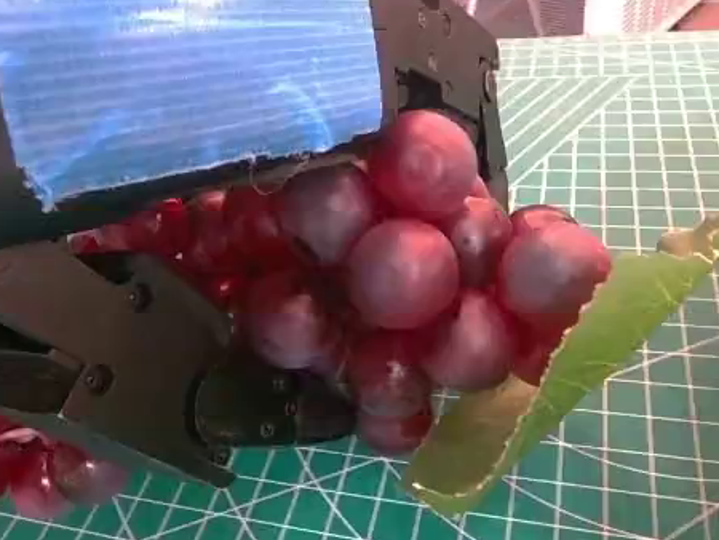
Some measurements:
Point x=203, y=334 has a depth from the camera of 0.10 m.
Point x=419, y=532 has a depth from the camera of 0.13 m.
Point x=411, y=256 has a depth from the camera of 0.09 m.
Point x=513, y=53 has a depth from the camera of 0.31 m.
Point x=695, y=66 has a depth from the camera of 0.26 m.
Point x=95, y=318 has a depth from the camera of 0.08 m.
